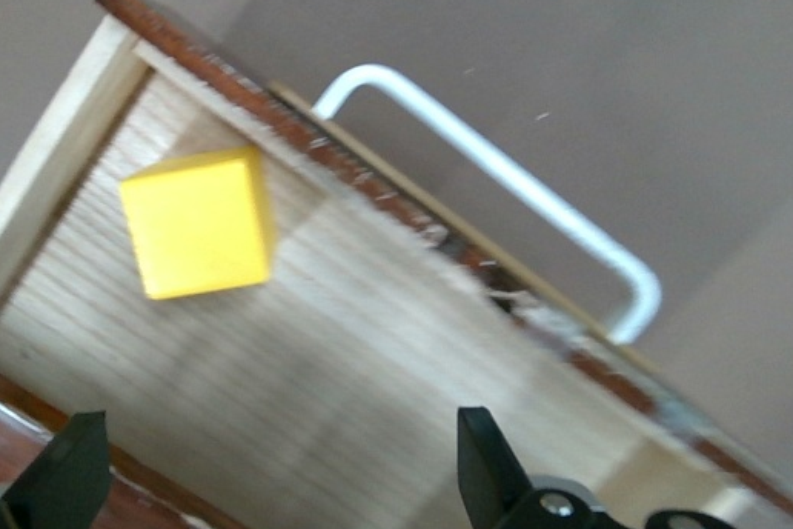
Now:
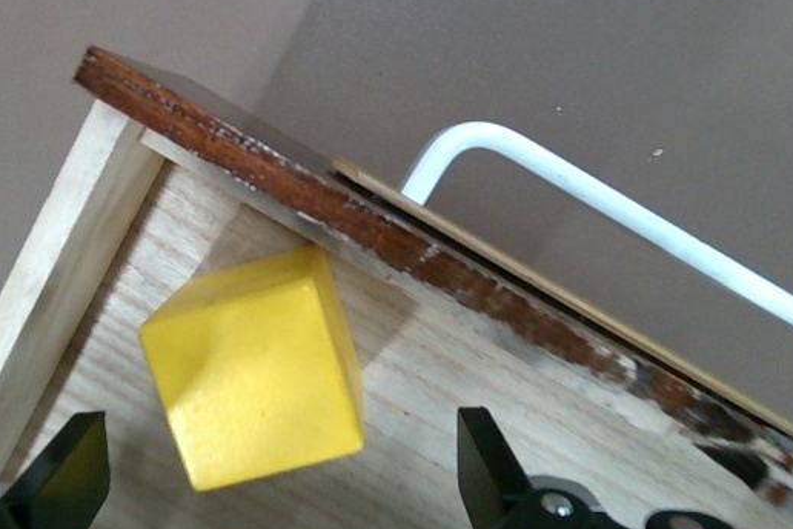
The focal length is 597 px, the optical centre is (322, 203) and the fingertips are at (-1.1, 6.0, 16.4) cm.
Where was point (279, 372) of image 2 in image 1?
[215, 222]
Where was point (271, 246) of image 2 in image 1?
[220, 143]
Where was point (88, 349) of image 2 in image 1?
[74, 207]
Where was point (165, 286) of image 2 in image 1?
[138, 165]
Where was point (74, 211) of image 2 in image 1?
[82, 93]
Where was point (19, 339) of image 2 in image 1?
[34, 182]
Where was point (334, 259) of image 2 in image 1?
[266, 157]
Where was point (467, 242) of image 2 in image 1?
[349, 143]
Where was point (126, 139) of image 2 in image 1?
[124, 47]
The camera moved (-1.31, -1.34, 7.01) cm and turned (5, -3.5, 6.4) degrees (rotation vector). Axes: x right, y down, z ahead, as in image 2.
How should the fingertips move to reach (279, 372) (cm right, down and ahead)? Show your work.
Same point in image 1: (215, 222)
Lens distortion: small
Without the rotation = (215, 222) rotated by (-5, 3.5, -6.4) degrees = (257, 284)
Shift in y = 284 − 372 = -88 px
Pixels from centre = 284 − 203 = 81 px
Depth = (focal length × move down − pixels from centre × move ahead) ÷ shift = (597 × (-1.34) − 81 × 7.01) ÷ (-88) = (-799.98 − 567.81) ÷ (-88) = -1367.79 ÷ (-88) = 15.5 cm
Right of the camera = (x − centre x) × depth ÷ focal length = (279 − 322) × 15.5 ÷ 597 = -1.1 cm
Down from the camera = (y − centre y) × depth ÷ focal length = (372 − 203) × 15.5 ÷ 597 = 4.4 cm
From the fingertips = (right, down, depth) − fingertips = (-1.1, 4.4, 15.5) − (-1.1, 6.0, 16.4) = (0.0, -1.6, -0.9) cm
If I closed now, would that point be between the fingertips? maybe
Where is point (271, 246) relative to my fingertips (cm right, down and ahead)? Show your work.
Same point in image 1: (220, 143)
Lens distortion: small
Without the rotation = (220, 143) rotated by (-5, 3.5, -6.4) degrees = (254, 205)
Shift in y = 205 − 246 = -41 px
Pixels from centre = 205 − 203 = 2 px
Depth = (focal length × move down − pixels from centre × move ahead) ÷ shift = (597 × (-1.34) − 2 × 7.01) ÷ (-41) = (-799.98 − 14.02) ÷ (-41) = -814 ÷ (-41) = 19.9 cm
Right of the camera = (x − centre x) × depth ÷ focal length = (271 − 322) × 19.9 ÷ 597 = -1.7 cm
Down from the camera = (y − centre y) × depth ÷ focal length = (246 − 203) × 19.9 ÷ 597 = 1.4 cm
From the fingertips = (right, down, depth) − fingertips = (-1.7, 1.4, 19.9) − (-1.1, 6.0, 16.4) = (-0.6, -4.6, 3.5) cm
If I closed now, would that point be between the fingertips? no
